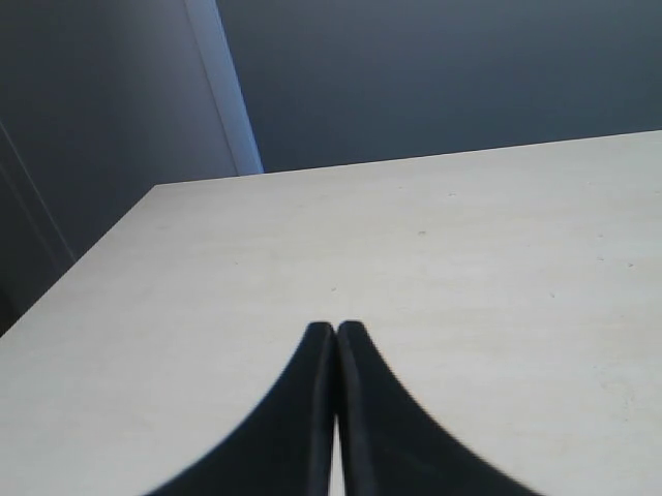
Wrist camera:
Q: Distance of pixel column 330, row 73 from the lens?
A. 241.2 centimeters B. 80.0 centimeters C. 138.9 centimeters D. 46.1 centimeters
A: B
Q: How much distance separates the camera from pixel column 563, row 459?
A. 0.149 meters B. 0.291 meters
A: B
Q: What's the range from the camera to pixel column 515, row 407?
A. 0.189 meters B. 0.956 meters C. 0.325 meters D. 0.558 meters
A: C
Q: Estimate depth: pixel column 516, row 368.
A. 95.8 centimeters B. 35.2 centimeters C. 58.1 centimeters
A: B
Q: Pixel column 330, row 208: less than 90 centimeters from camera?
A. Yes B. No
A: A
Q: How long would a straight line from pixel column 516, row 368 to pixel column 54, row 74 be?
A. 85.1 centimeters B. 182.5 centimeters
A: A
